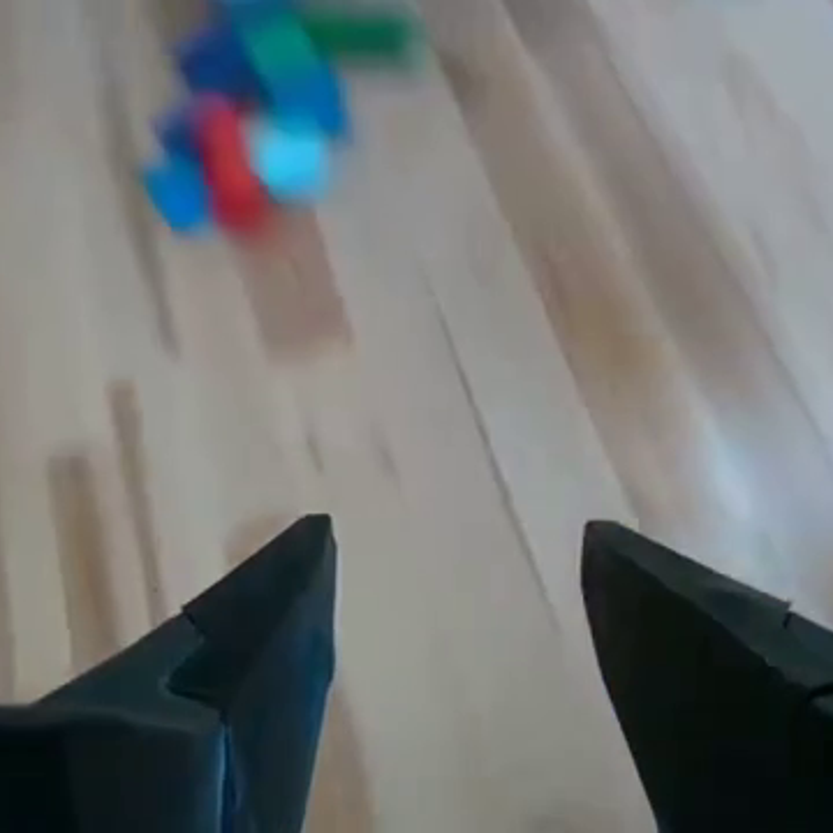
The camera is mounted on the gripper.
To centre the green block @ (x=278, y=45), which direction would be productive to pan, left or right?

left

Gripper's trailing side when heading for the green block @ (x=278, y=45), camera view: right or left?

right

